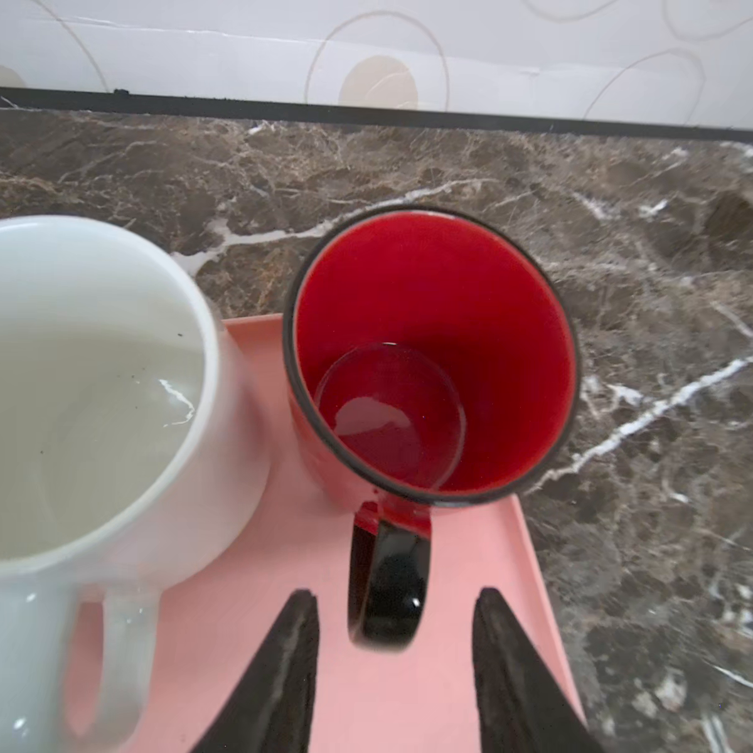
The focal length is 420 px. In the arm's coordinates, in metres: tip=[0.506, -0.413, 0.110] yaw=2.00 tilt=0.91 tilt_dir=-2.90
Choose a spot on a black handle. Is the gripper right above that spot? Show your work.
Black handle: pixel (389, 566)
Where the gripper would land: (382, 618)
Error right in the picture ≈ 0.001 m
Error up in the picture ≈ 0.010 m
Picture right, in the arm's axes = (cos(yaw), sin(yaw)) = (cos(2.00), sin(2.00)) = (-0.416, 0.909)
Picture up, in the arm's axes = (-sin(yaw), cos(yaw)) = (-0.909, -0.416)
Move = error right * picture right + error up * picture up = 0.001 * (-0.416, 0.909) + 0.010 * (-0.909, -0.416) = (-0.010, -0.003) m
New position = tip + move = (0.506, -0.413) + (-0.010, -0.003) = (0.496, -0.416) m
Length of the move = sqrt((-0.010)^2 + (-0.003)^2) = 0.010 m
Lined up (within 0.02 m)? 0.010 < 0.02, so yes
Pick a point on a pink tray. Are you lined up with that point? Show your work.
Pink tray: pixel (199, 626)
Where the gripper would land: (382, 618)
Error right in the picture ≈ -0.052 m
Error up in the picture ≈ -0.006 m
Picture right, in the arm's axes = (cos(yaw), sin(yaw)) = (cos(2.00), sin(2.00)) = (-0.416, 0.909)
Picture up, in the arm's axes = (-sin(yaw), cos(yaw)) = (-0.909, -0.416)
Move = error right * picture right + error up * picture up = -0.052 * (-0.416, 0.909) + (-0.006) * (-0.909, -0.416) = (0.027, -0.045) m
New position = tip + move = (0.506, -0.413) + (0.027, -0.045) = (0.533, -0.458) m
Length of the move = sqrt(0.027^2 + (-0.045)^2) = 0.052 m
Lined up (within 0.02 m)? 0.052 >= 0.02, so no
